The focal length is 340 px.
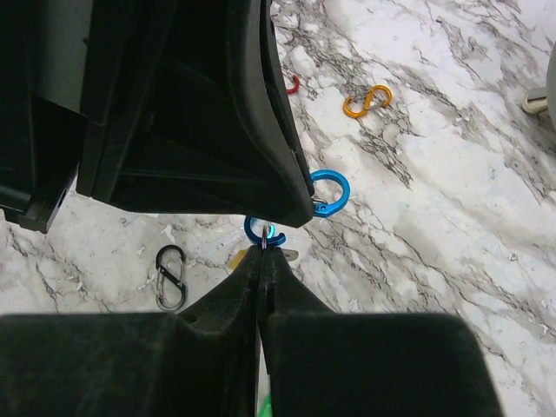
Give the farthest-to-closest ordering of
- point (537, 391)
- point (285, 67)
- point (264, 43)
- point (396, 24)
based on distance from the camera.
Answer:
1. point (396, 24)
2. point (285, 67)
3. point (537, 391)
4. point (264, 43)

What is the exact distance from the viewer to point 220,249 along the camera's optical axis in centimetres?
27.4

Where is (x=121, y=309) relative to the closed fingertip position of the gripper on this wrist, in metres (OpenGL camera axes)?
(-0.112, -0.056, -0.105)

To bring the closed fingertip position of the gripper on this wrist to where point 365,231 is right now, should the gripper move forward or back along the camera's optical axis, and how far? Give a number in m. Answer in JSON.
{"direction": "forward", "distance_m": 0.137}

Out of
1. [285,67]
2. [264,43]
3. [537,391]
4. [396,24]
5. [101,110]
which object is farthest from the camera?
[396,24]

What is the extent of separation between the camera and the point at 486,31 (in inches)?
14.78

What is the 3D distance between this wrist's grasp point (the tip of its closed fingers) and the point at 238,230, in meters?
0.134

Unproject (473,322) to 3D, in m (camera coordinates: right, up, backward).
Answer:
(0.152, -0.088, -0.265)

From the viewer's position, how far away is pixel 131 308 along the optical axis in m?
0.255

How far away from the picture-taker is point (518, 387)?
0.820 feet

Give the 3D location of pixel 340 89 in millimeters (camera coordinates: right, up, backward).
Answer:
(60, 120, -337)

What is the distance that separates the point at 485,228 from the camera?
293 millimetres

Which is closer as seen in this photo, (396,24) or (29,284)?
(29,284)

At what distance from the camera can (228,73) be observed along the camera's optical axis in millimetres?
67

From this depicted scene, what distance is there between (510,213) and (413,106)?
0.132 metres

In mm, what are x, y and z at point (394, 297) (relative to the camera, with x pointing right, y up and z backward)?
(91, -69, -268)

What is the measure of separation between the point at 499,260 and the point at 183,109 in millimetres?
293

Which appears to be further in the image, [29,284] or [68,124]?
[29,284]

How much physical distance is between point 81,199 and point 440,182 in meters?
0.311

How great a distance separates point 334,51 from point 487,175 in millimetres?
193

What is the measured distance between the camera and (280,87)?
0.346 feet

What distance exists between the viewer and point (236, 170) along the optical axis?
113mm

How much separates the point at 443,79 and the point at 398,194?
0.145 metres

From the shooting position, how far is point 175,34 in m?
0.068

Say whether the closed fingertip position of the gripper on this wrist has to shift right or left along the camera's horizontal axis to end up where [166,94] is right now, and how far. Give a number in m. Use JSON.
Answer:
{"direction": "left", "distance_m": 0.022}

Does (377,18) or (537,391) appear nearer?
(537,391)

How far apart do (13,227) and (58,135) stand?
24.1 centimetres
